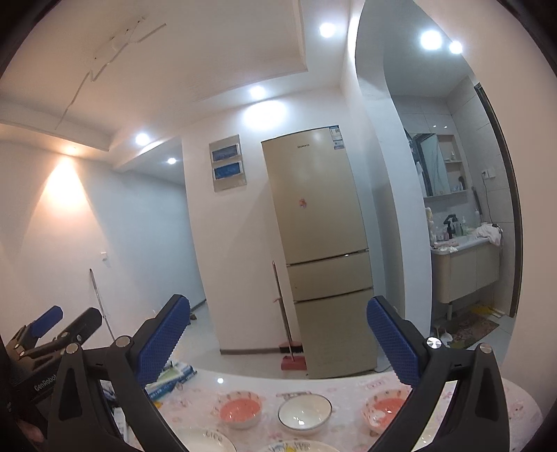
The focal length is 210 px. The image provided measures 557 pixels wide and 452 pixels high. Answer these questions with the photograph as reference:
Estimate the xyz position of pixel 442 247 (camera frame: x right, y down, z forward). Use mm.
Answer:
(1195, 94, 1216)

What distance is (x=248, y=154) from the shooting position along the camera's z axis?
1834mm

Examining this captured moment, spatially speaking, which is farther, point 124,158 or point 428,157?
point 124,158

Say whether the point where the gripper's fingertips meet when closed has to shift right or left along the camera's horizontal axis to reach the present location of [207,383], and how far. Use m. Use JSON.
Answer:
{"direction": "left", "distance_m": 0.230}

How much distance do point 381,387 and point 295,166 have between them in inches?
47.53

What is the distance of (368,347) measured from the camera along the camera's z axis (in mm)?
1236

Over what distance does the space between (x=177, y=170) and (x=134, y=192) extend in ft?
2.483

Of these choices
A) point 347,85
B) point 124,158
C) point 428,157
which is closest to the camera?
point 347,85

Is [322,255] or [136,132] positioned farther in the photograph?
[136,132]

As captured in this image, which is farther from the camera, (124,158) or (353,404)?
(124,158)

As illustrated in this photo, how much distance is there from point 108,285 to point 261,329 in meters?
1.835

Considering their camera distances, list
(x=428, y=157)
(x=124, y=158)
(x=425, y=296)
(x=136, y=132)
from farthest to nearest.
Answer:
(x=124, y=158)
(x=136, y=132)
(x=428, y=157)
(x=425, y=296)

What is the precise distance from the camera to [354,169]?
5.523 ft

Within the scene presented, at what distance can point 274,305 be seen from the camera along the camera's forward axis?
1.810m

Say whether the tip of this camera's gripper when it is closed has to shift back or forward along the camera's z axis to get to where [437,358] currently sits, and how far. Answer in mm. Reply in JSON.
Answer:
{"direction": "back", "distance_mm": 78}

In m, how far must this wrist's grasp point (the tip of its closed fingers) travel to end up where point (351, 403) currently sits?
0.483

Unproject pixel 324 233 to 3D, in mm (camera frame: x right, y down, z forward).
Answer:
(278, -6, 1260)

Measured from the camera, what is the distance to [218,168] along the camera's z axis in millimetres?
1883

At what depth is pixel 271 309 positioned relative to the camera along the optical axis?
5.978 feet

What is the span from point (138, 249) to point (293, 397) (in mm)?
2889

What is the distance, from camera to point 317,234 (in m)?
1.268

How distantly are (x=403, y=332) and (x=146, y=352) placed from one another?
4.14 inches

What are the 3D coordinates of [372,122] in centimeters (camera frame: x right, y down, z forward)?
(66.2, -78.7, 124.5)

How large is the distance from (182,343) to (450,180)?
3.522m

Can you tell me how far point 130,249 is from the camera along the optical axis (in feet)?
7.712

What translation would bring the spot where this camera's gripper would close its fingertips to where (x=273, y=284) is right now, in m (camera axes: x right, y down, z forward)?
(-0.044, 0.391, 1.679)

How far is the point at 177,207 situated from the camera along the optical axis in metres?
3.609
